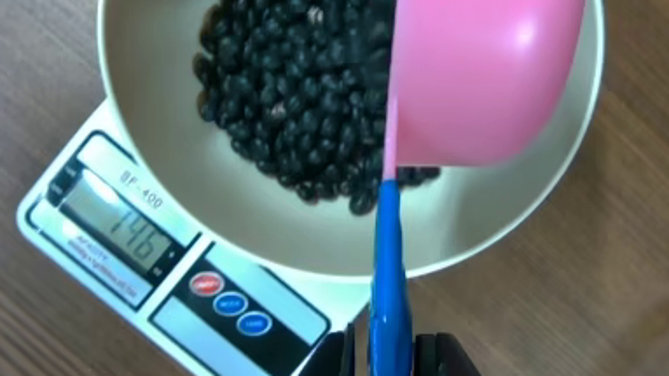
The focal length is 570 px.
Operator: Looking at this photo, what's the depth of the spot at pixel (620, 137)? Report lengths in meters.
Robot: 0.287 meters.
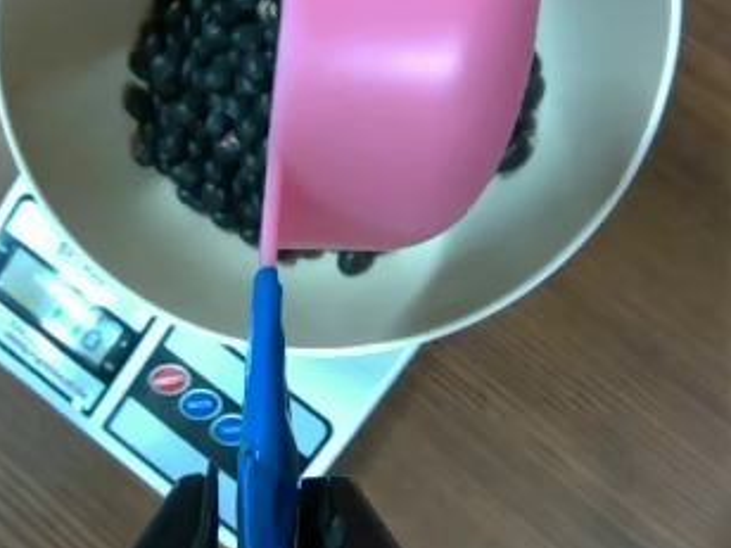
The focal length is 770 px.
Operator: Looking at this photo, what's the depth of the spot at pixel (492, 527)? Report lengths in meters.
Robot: 0.288 meters.
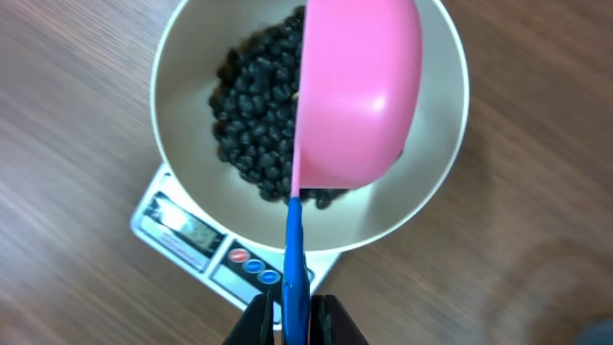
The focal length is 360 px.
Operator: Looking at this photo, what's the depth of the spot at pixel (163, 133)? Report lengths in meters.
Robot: 0.200 meters.
